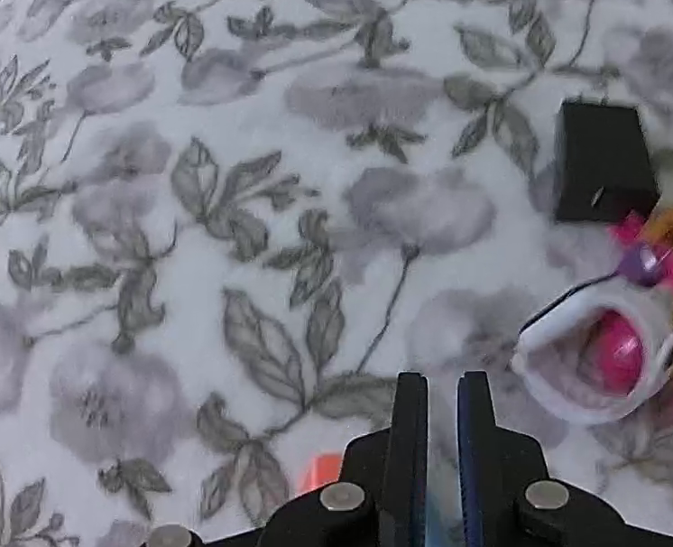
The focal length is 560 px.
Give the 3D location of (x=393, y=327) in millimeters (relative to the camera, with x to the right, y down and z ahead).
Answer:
(23, 22, 225)

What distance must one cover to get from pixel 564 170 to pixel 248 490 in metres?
0.183

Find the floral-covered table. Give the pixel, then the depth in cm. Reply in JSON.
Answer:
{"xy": [97, 132], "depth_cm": 29.7}

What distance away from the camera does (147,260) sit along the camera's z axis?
257 millimetres

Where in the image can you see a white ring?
(598, 367)

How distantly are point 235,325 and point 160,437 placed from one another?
0.059 metres

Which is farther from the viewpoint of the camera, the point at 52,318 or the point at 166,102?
the point at 166,102

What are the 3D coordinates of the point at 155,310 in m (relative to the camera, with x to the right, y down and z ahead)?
(-0.084, 0.017, 0.246)

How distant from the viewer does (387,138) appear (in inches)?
10.26

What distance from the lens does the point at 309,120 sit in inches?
10.71

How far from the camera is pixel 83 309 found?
0.833 feet

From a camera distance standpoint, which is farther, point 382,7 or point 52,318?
point 382,7

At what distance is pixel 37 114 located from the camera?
31.8cm

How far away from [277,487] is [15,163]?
253mm

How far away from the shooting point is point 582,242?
0.224 m

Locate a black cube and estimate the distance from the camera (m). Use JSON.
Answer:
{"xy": [603, 163], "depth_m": 0.207}

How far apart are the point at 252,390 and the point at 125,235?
105mm

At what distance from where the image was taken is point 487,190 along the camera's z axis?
24.2 centimetres

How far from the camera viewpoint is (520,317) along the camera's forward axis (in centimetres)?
21.7

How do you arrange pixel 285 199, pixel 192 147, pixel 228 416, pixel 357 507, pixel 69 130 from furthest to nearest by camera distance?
pixel 69 130 → pixel 192 147 → pixel 285 199 → pixel 228 416 → pixel 357 507
